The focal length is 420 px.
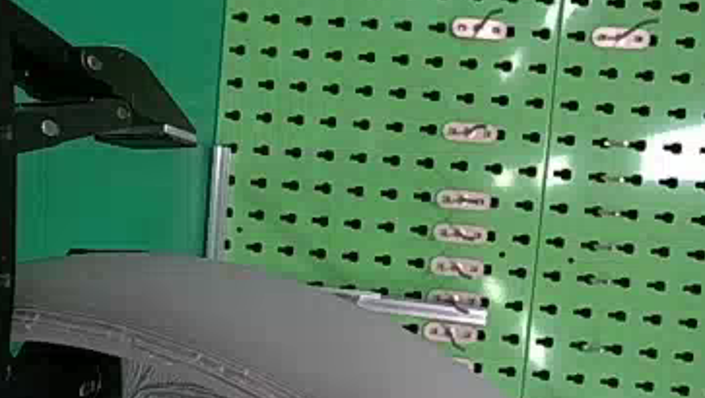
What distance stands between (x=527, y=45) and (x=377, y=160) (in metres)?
0.27

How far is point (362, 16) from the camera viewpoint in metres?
0.62

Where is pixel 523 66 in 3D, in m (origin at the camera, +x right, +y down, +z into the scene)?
(0.248, -0.191, 0.601)

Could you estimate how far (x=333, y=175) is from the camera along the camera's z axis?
0.63m

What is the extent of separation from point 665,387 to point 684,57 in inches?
18.75

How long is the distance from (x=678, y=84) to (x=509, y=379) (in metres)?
0.49

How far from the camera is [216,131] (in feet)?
2.14

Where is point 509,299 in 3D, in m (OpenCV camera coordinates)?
(0.233, 0.149, 0.608)

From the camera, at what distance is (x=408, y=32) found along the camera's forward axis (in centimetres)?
61.8

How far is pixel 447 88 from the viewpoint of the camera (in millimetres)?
613

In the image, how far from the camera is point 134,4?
44.8 cm

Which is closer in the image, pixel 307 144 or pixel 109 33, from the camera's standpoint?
pixel 109 33

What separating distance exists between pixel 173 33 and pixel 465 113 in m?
0.40

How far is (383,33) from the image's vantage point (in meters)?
0.62

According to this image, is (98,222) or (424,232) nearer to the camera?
(98,222)

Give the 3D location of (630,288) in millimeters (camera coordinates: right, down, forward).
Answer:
(404, 130, 590)

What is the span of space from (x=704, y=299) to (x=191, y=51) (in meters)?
0.80

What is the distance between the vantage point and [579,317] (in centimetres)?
59.7

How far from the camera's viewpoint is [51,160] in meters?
0.36

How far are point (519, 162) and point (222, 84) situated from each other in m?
0.46

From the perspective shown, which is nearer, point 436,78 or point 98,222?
point 98,222
